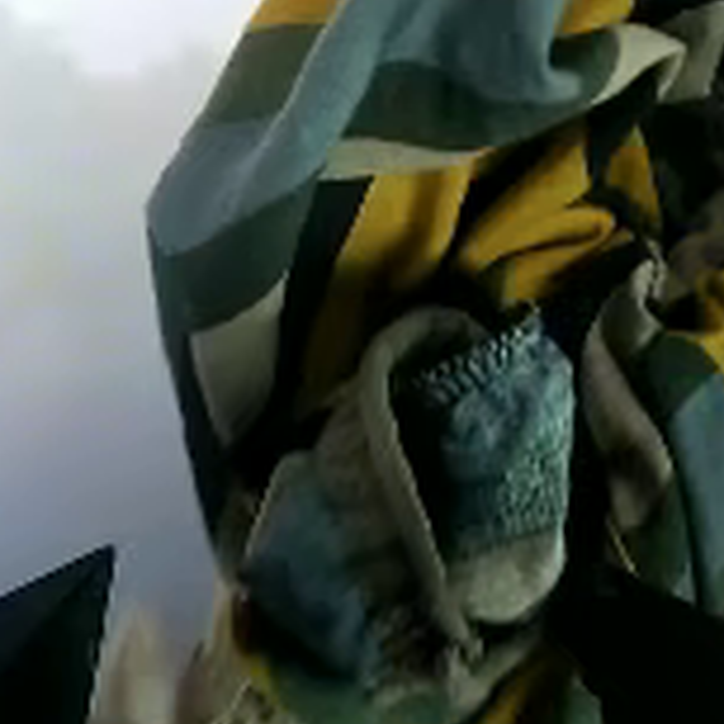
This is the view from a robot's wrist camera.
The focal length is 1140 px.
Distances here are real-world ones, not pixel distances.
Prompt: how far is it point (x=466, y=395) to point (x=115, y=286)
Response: 0.088 m

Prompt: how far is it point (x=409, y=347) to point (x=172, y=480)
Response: 0.091 m

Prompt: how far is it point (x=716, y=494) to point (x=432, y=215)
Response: 0.070 m

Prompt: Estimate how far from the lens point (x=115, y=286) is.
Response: 0.231 m

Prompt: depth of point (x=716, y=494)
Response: 0.199 m

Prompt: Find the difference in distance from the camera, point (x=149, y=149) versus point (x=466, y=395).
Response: 0.053 m

